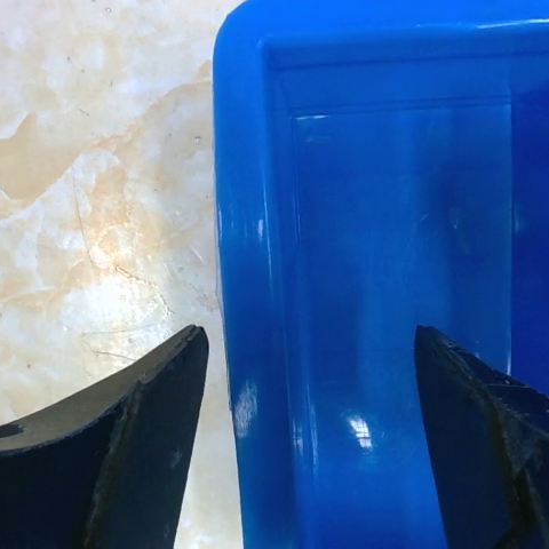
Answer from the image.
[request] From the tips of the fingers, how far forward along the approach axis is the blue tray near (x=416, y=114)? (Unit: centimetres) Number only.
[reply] 8.0
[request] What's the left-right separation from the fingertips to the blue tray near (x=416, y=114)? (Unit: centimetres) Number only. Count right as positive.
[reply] 3.9
